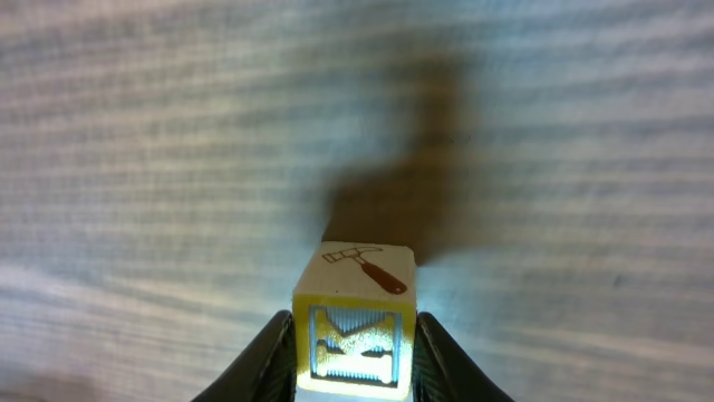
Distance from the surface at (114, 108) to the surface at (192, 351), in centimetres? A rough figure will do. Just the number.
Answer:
9
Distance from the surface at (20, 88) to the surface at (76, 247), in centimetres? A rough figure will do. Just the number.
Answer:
6
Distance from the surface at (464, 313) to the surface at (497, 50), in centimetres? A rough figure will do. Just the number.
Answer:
8
